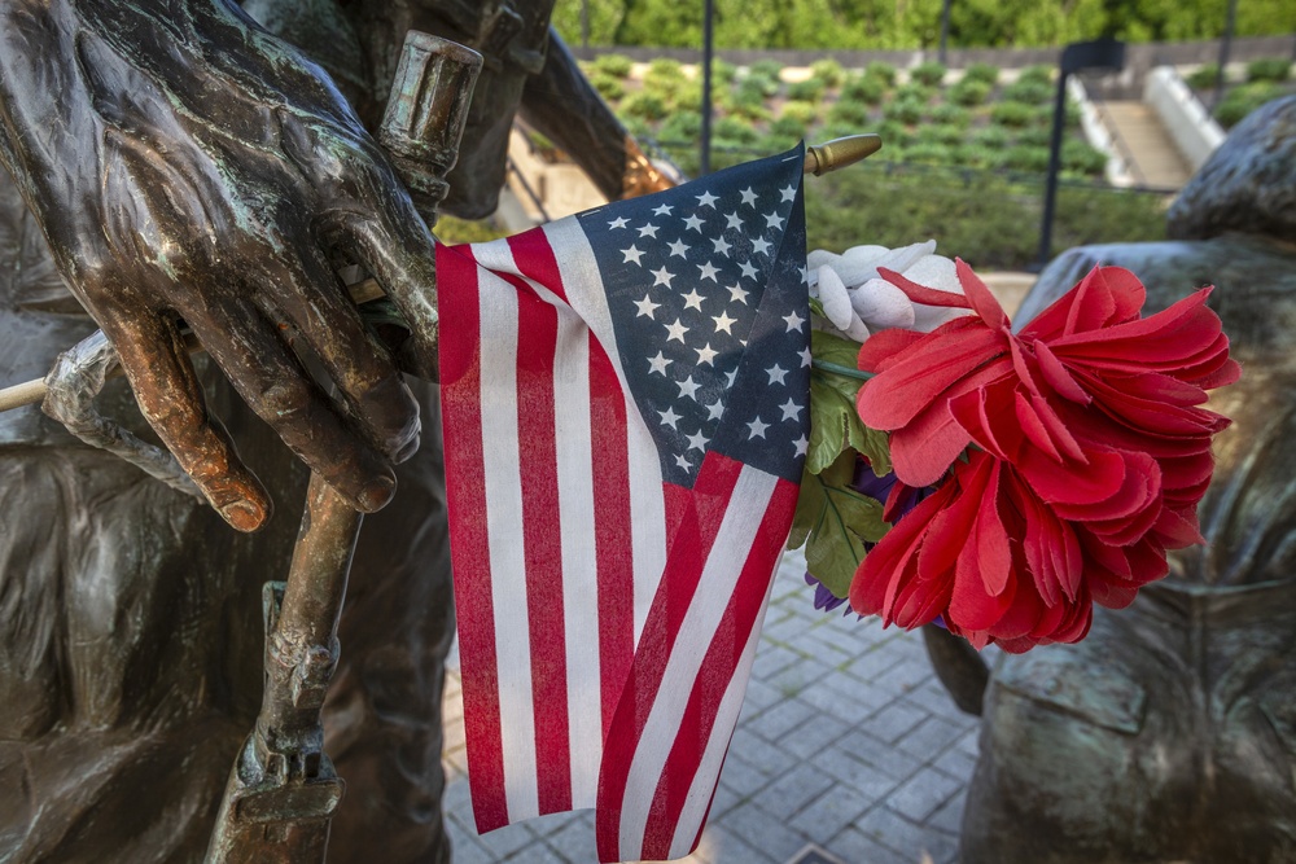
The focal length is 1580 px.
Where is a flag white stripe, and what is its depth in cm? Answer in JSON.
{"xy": [506, 544], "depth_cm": 76.5}
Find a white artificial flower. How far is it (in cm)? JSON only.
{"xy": [876, 294], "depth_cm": 73.9}
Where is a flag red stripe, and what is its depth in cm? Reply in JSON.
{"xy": [468, 530], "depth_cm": 75.6}
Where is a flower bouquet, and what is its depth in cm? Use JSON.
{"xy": [998, 444], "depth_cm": 65.3}
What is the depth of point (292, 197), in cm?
71.4
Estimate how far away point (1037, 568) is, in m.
0.653
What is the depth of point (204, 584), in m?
0.912
